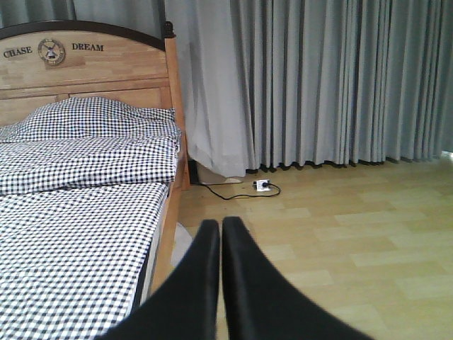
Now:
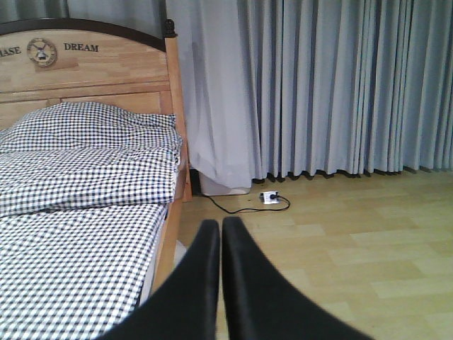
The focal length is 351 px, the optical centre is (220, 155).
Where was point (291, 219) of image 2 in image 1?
[281, 204]
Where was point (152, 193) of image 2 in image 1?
[156, 172]
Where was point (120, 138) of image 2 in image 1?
[125, 129]
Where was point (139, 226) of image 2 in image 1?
[145, 199]
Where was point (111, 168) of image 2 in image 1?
[119, 152]
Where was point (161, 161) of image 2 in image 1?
[163, 147]
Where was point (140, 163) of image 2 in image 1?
[145, 148]
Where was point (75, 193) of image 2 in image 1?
[89, 173]
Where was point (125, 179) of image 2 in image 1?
[132, 161]
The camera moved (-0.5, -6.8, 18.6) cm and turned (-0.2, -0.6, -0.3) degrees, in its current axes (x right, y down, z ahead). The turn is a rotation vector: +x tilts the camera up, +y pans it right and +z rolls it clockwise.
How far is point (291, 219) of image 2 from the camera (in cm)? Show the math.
Match in image 1: (281, 204)
Lens distortion: small
With the camera's turn undone = (281, 204) rotated by (0.2, 0.6, 0.3) degrees = (285, 203)
Disparity in y = 203 - 219 = -16 px
Pixels from centre = 203 - 155 = 48 px
Depth = (focal length × move down - pixels from centre × move ahead) / disparity = (351 × (-6.8) - 48 × 18.6) / (-16) = (-2386.8 - 892.8) / (-16) = -3279.6 / (-16) = 205.0 cm
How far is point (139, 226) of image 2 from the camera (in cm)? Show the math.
Match in image 1: (145, 199)
Lens distortion: small
With the camera's turn undone = (145, 199) rotated by (0.2, 0.6, 0.3) degrees = (149, 197)
Disparity in y = 197 - 226 = -29 px
Pixels from centre = 197 - 155 = 42 px
Depth = (focal length × move down - pixels from centre × move ahead) / disparity = (351 × (-6.8) - 42 × 18.6) / (-29) = (-2386.8 - 781.2) / (-29) = -3168 / (-29) = 109.2 cm
